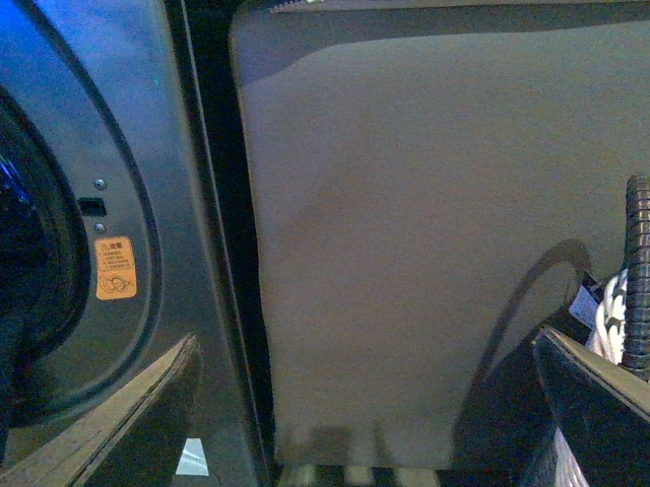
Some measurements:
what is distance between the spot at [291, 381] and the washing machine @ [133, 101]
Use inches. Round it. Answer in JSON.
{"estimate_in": 11}
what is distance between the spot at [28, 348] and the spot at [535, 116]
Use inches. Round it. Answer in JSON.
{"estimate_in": 19}
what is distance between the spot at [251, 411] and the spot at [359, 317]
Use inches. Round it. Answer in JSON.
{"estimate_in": 7}
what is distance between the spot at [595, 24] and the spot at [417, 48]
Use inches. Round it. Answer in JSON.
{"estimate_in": 4}
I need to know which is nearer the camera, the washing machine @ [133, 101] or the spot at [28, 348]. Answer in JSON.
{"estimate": "washing machine @ [133, 101]"}
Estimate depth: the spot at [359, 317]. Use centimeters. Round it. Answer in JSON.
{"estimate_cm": 36}
